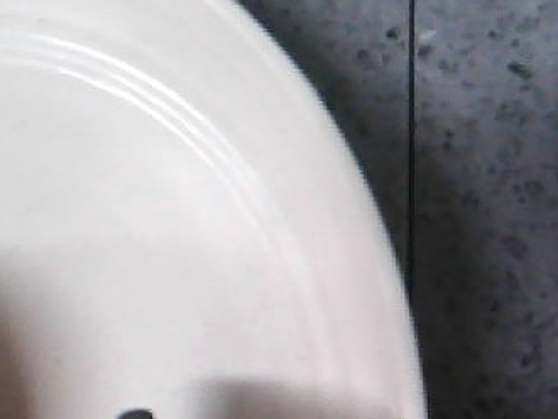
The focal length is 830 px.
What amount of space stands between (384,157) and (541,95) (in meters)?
0.029

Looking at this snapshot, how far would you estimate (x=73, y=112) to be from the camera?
0.158 metres

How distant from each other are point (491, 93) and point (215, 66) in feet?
0.154

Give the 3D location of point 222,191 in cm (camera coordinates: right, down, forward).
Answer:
(-0.9, -0.3, 14.1)

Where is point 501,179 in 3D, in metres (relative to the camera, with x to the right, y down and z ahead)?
(0.037, -0.005, 0.137)

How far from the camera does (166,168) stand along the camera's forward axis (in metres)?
0.148

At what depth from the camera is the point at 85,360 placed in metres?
0.148

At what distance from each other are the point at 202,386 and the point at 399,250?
40 millimetres

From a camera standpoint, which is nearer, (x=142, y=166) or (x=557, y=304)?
(x=557, y=304)

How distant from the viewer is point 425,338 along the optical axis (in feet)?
0.439

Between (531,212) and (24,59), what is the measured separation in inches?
3.80

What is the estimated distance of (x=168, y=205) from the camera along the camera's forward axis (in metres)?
0.147

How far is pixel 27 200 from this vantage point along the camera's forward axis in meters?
0.159

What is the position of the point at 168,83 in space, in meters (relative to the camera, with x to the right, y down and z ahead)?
(-0.019, -0.021, 0.145)

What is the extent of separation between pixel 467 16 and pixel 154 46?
2.15 inches

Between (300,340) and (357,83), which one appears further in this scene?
(357,83)

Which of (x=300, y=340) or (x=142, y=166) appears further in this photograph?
(x=142, y=166)

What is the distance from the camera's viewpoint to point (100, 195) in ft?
0.505

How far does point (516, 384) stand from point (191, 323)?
0.178ft

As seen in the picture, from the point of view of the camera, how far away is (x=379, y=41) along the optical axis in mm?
150

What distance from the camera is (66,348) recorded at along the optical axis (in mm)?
150
